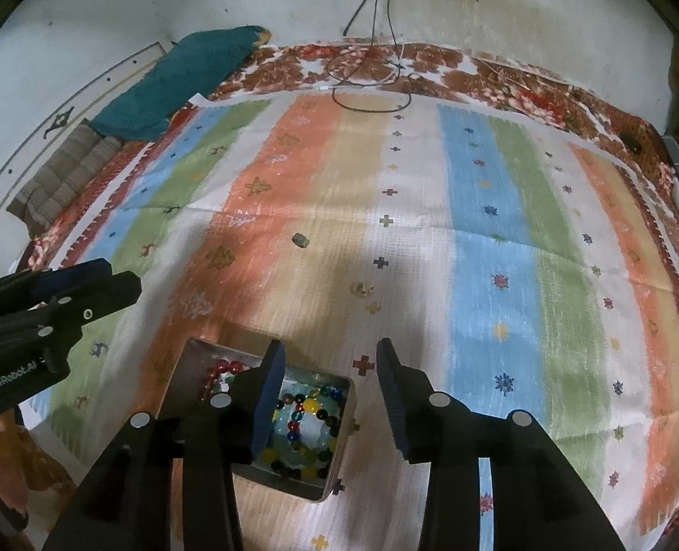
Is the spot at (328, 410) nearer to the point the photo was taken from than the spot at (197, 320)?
yes
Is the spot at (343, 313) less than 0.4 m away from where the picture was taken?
yes
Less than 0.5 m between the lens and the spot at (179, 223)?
yes
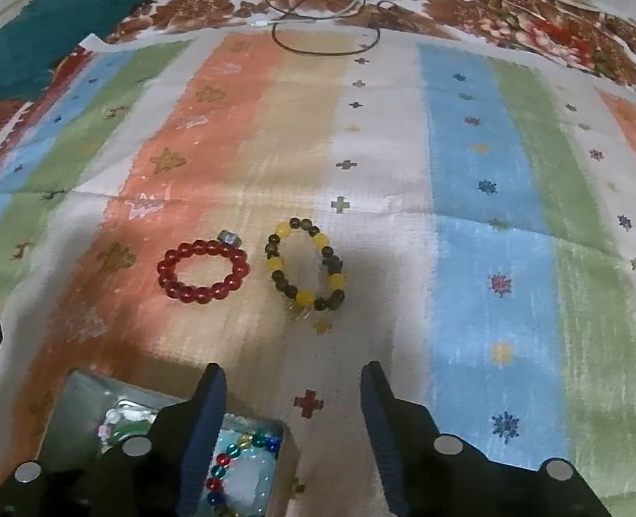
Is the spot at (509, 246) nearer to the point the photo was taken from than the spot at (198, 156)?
yes
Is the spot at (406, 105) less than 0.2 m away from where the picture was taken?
no
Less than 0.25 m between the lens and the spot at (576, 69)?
no
